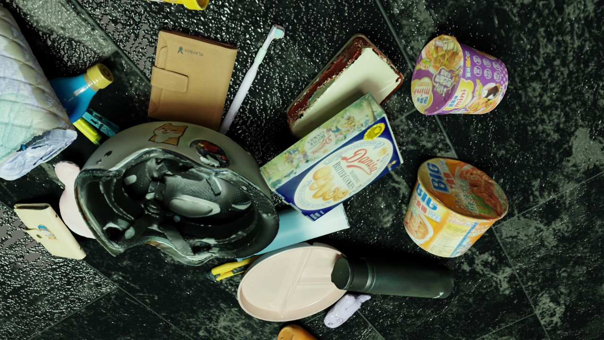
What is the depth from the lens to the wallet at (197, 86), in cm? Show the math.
Opposite edges: (196, 36), (180, 121)
Real size across the line of sight ≈ 12.4 cm
Size in pixels = √((196 - 180)² + (121 - 36)²) = 86 px
Focal length ≈ 430 px
Depth = focal length · real size / size in pixels = 430 · 12.4 / 86 = 62.0 cm
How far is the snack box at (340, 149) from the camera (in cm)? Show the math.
Opposite edges: (271, 189), (384, 112)
Real size across the line of sight ≈ 20.4 cm
Size in pixels = √((384 - 271)² + (189 - 112)²) = 137 px
Depth = focal length · real size / size in pixels = 430 · 20.4 / 137 = 64.0 cm
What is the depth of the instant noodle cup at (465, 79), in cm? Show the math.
Opposite edges: (412, 76), (508, 76)
Real size across the line of sight ≈ 13.9 cm
Size in pixels = 508 - 412 = 96 px
Depth = focal length · real size / size in pixels = 430 · 13.9 / 96 = 62.3 cm
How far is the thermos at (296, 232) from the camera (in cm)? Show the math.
Opposite edges: (255, 254), (349, 226)
Real size across the line of sight ≈ 17.4 cm
Size in pixels = √((349 - 255)² + (254 - 226)²) = 98 px
Depth = focal length · real size / size in pixels = 430 · 17.4 / 98 = 76.3 cm
